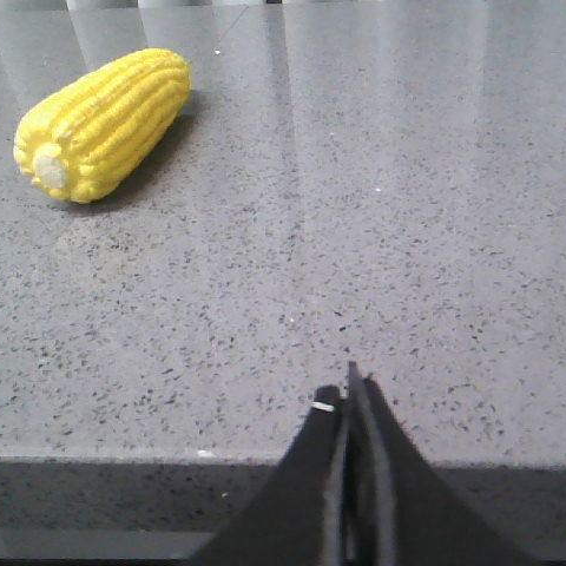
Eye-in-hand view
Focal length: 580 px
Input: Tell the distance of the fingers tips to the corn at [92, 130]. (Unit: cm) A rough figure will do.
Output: Around 22 cm to the corn at [92, 130].
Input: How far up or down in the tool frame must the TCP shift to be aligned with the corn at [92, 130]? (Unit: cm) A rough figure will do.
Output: Go 4 cm up.
